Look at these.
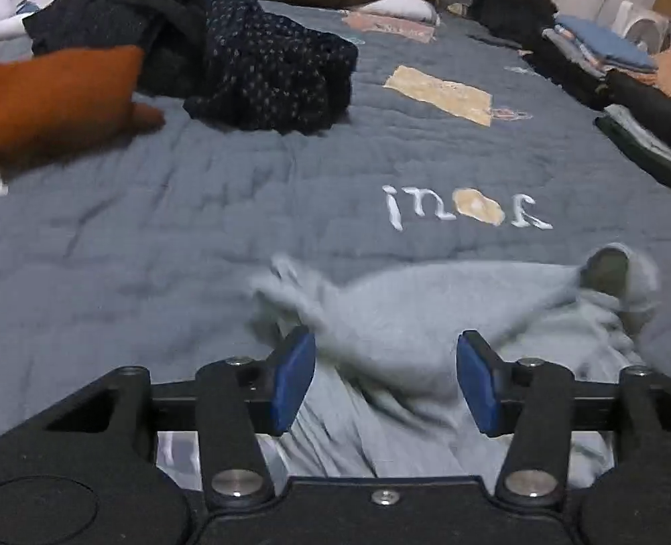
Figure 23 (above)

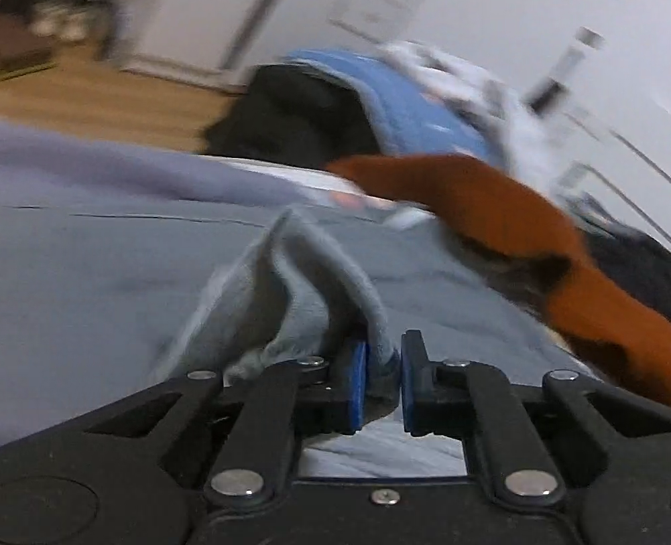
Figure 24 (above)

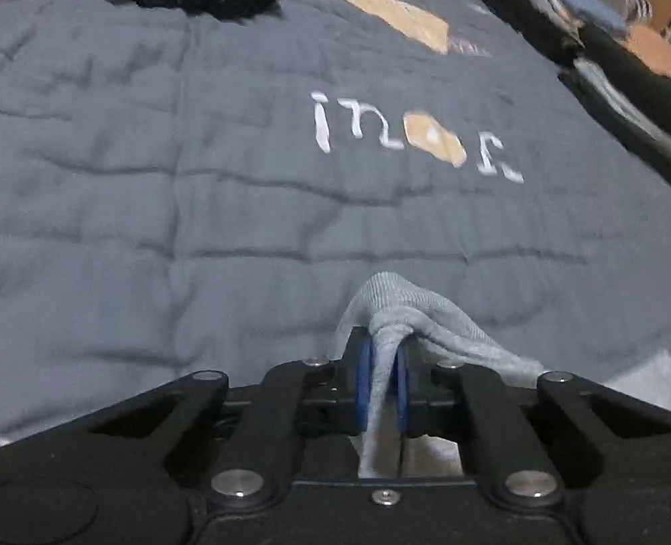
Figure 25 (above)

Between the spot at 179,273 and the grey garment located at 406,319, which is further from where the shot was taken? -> The spot at 179,273
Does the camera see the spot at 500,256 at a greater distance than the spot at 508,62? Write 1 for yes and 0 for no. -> 0
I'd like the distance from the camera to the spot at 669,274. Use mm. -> Approximately 392 millimeters
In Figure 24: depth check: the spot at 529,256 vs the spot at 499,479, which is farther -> The spot at 529,256
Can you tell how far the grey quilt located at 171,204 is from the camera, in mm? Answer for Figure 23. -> Approximately 415 millimeters
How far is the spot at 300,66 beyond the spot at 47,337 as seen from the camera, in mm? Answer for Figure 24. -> Approximately 658 millimeters
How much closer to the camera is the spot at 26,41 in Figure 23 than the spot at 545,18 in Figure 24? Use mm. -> 1075 millimeters
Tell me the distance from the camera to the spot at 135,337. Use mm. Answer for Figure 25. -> Approximately 172 millimeters
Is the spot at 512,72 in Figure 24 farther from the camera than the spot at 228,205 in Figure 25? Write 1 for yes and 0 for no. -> 1
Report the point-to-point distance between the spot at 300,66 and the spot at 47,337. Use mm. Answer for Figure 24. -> Approximately 772 millimeters
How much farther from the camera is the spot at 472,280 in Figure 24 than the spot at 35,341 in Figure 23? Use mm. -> 226 millimeters
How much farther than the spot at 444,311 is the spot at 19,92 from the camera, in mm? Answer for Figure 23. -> Approximately 91 millimeters
